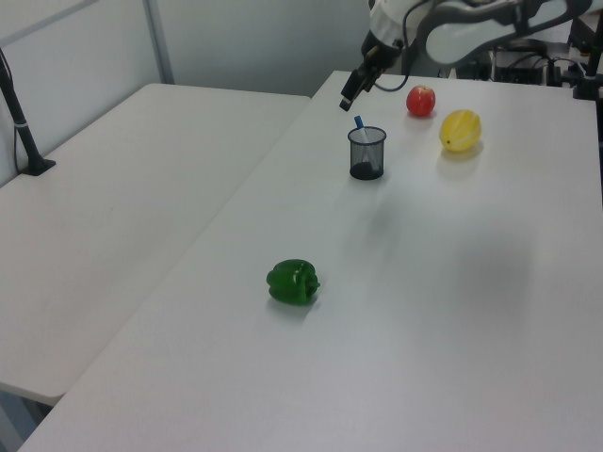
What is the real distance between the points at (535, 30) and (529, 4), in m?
0.04
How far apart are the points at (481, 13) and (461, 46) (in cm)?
5.5
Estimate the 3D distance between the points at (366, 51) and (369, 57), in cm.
1.3
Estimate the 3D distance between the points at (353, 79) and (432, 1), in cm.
19.7
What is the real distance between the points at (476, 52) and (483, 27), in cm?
4.2
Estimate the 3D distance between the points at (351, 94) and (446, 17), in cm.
25.7
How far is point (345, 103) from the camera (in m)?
1.14
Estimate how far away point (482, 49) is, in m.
0.91
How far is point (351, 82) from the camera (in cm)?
108.9
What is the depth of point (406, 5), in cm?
97.4
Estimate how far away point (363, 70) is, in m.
1.09
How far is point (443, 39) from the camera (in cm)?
89.9
